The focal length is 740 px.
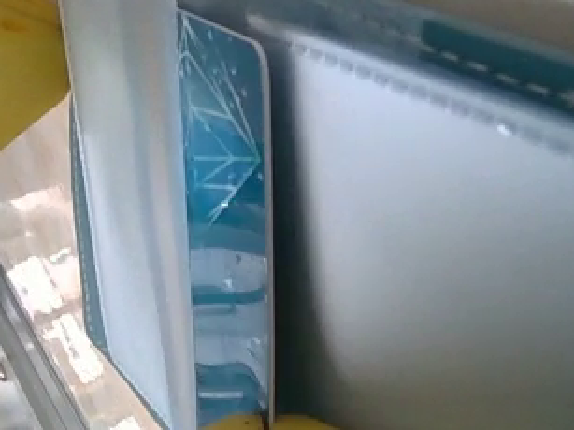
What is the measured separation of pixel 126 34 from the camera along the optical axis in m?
0.119

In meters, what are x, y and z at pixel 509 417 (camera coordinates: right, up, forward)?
(0.022, -0.020, 0.075)

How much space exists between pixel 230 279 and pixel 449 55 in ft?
0.151

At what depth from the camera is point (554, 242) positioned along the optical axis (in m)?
0.065

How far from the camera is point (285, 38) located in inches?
3.34

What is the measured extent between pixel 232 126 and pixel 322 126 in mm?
14

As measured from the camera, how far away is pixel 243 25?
0.297ft

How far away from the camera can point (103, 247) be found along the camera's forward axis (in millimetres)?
155

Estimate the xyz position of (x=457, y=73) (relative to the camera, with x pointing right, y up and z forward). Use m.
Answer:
(0.016, 0.013, 0.068)

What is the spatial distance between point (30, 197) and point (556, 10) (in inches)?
7.66

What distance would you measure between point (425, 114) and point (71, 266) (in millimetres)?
159

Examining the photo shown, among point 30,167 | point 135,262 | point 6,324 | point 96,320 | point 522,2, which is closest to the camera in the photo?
point 522,2

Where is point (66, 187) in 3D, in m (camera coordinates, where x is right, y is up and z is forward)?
(-0.058, 0.007, 0.192)

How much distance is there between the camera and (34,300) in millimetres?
269

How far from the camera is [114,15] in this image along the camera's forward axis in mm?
120

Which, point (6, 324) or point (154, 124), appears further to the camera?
point (6, 324)

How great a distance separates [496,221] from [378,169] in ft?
0.048

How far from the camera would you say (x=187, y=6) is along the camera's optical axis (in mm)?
101

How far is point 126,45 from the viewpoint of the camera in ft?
0.392

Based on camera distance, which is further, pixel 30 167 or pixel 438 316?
pixel 30 167

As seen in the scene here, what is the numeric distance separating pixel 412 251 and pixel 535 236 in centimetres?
1.6

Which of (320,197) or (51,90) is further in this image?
(51,90)

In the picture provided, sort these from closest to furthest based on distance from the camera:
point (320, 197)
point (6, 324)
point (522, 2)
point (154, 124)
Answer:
1. point (522, 2)
2. point (320, 197)
3. point (154, 124)
4. point (6, 324)
